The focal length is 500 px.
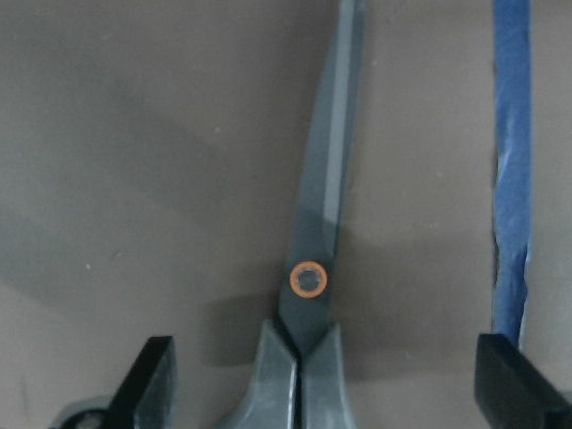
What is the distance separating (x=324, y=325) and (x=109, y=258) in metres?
0.067

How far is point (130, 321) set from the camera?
153mm

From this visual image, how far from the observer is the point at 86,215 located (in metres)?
0.148

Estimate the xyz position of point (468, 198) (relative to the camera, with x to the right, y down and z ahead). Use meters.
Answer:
(0.053, -0.005, 0.145)

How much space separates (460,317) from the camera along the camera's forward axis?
0.151 metres

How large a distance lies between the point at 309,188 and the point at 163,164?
0.140 feet

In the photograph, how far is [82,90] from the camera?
14.1 cm

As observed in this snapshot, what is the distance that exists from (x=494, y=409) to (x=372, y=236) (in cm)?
5.5

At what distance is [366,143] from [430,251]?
37 mm

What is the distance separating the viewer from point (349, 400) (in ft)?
0.516

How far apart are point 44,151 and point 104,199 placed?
21 millimetres

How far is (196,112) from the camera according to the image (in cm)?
14.2

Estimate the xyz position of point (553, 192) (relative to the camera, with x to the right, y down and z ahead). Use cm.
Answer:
(7.7, -0.6, 14.4)

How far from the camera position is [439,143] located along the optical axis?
142 mm

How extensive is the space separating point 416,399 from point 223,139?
0.328 feet

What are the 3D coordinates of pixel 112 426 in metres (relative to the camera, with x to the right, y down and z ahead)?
(-0.033, 0.040, 0.095)

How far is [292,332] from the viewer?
0.484 feet

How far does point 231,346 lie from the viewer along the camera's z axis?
0.154 m
